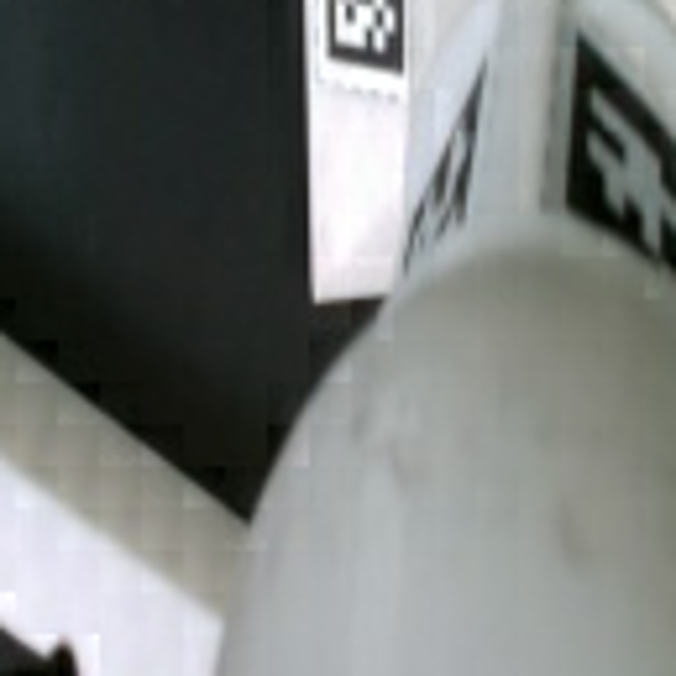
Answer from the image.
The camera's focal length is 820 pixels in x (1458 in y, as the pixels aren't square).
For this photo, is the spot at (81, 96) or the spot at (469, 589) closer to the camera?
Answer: the spot at (469, 589)
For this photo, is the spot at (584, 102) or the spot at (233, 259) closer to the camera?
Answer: the spot at (584, 102)
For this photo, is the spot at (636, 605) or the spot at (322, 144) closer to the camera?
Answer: the spot at (636, 605)
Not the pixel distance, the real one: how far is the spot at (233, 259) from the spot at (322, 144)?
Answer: approximately 3.0 centimetres
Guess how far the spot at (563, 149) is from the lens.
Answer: approximately 8.3 centimetres
